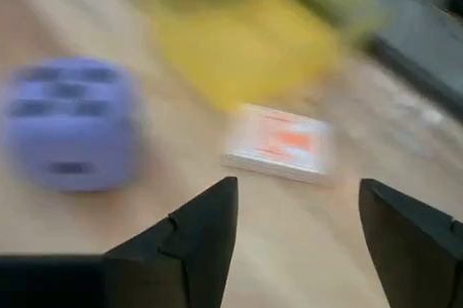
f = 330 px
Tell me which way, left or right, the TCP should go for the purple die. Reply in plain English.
Should be left.
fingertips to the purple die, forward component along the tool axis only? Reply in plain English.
10.6 cm.
